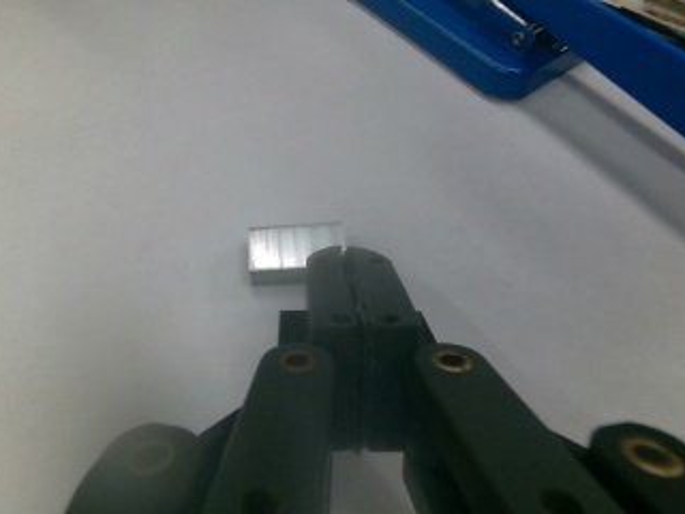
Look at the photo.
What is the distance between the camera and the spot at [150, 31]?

About 157 millimeters.

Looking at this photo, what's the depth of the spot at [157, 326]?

Around 108 millimeters.

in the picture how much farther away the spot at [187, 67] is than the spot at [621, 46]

The spot at [187, 67] is farther by 23 millimeters.

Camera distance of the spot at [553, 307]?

121 millimeters or so.

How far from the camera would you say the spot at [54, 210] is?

Approximately 120 millimeters.

